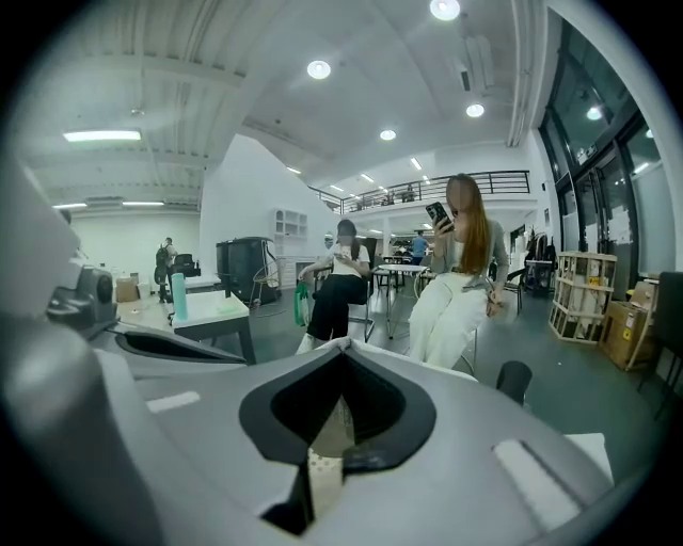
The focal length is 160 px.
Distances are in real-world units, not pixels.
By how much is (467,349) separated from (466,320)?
3.100 ft

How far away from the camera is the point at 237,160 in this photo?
2.769m

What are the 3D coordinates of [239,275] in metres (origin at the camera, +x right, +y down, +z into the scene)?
(-1.596, 0.076, 2.211)

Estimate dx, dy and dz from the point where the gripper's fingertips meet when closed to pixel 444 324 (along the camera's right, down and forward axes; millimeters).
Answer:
(439, 180, 505)

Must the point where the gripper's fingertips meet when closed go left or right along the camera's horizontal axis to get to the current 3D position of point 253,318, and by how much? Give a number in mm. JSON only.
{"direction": "left", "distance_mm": 1172}

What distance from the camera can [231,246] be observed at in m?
2.229

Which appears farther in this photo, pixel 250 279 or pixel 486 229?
pixel 250 279

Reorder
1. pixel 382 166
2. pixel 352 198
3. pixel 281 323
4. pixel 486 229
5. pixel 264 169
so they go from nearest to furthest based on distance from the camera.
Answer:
pixel 486 229, pixel 281 323, pixel 264 169, pixel 382 166, pixel 352 198

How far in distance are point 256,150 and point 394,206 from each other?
16.585 feet

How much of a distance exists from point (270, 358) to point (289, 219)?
360.2cm

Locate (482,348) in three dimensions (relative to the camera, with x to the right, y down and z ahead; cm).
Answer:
(126.4, 70.8, 111.7)

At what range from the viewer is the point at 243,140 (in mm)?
2813

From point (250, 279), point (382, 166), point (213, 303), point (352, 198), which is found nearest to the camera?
point (213, 303)

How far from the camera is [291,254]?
13.086 ft

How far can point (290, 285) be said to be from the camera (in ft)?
12.470

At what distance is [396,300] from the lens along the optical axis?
2733 millimetres

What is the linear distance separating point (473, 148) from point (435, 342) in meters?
6.734

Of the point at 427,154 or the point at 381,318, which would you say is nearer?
the point at 381,318

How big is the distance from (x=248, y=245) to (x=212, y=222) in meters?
1.123

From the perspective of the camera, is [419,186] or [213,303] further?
[419,186]

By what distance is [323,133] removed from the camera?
5.021m

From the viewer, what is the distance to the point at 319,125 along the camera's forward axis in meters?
4.642

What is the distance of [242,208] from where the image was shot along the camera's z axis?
299.4cm

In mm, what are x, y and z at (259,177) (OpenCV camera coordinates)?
(-2012, -2227, 3281)

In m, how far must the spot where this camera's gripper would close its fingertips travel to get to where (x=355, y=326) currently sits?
1.740

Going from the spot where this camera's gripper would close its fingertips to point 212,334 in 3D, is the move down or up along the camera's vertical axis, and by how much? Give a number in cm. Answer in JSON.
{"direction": "down", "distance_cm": 27.4}

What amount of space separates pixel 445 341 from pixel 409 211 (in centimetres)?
609.0
